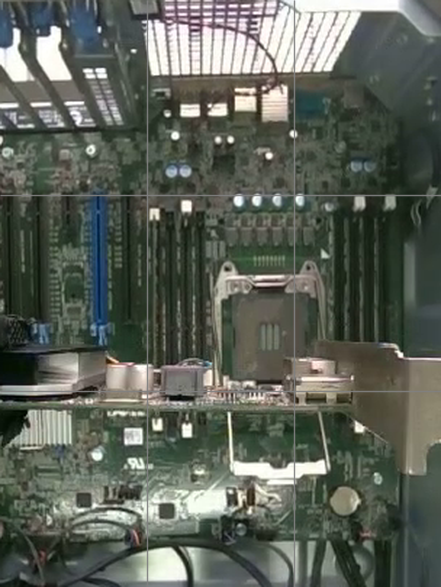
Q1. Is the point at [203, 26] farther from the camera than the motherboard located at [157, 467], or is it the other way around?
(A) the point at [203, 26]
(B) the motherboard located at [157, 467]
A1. B

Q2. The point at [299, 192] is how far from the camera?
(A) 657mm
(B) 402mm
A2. B

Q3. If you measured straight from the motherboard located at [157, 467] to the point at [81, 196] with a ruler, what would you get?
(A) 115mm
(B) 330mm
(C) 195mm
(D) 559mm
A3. C

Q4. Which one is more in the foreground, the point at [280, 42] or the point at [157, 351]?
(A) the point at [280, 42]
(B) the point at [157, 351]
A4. A

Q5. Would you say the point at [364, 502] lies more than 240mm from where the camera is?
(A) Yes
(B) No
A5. A

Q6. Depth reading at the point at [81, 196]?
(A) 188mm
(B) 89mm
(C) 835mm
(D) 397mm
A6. D

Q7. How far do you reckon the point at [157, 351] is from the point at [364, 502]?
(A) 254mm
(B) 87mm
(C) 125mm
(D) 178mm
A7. D

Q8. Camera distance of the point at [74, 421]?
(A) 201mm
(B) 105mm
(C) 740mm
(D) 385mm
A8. D

